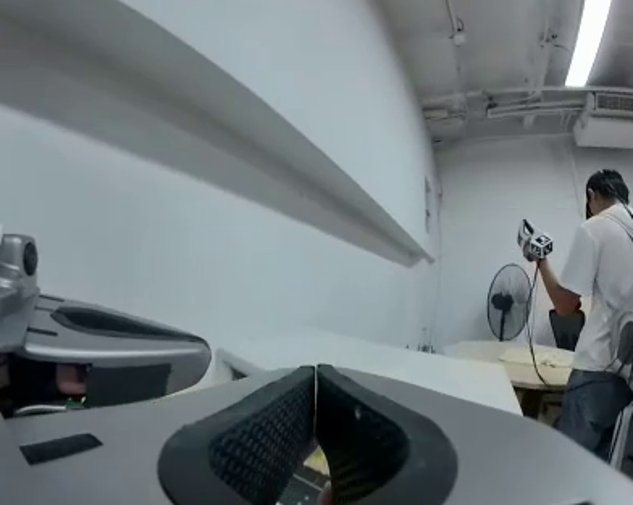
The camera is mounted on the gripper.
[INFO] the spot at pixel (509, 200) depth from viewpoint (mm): 2375
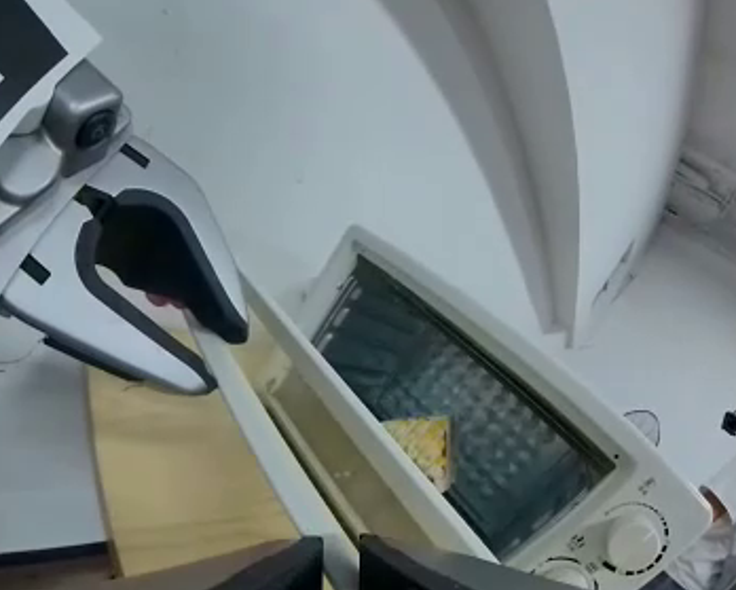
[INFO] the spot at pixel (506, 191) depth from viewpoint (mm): 897
